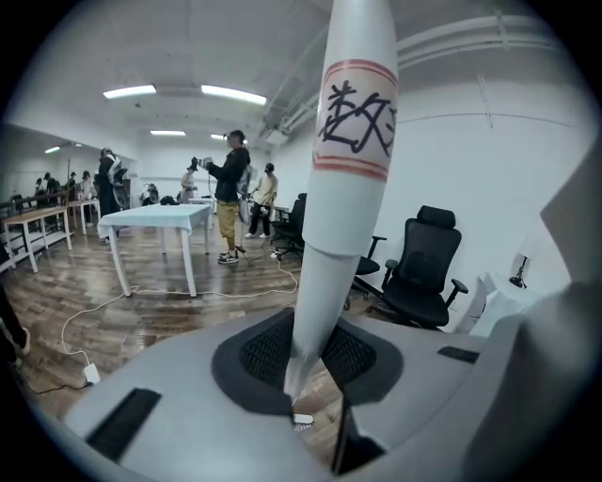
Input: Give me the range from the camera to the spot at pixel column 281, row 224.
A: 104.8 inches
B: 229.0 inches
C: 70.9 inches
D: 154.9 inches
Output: A
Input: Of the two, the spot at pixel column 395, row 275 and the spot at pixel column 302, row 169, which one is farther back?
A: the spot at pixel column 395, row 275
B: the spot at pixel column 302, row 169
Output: B
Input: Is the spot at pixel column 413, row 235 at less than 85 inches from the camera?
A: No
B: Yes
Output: B
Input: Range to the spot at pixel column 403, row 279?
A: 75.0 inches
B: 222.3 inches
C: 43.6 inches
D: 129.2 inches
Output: C
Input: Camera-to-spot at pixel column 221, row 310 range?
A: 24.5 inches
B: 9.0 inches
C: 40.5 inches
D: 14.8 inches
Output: C
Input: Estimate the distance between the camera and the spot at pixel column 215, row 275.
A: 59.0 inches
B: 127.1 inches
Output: A
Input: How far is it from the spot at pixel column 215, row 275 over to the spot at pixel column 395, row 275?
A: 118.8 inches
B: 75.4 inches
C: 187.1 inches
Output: B
